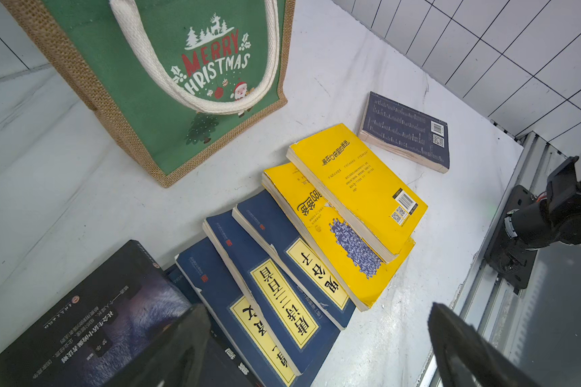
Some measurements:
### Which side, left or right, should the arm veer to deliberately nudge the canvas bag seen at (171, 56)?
Left.

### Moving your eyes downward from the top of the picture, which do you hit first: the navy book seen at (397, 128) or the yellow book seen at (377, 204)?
The navy book.

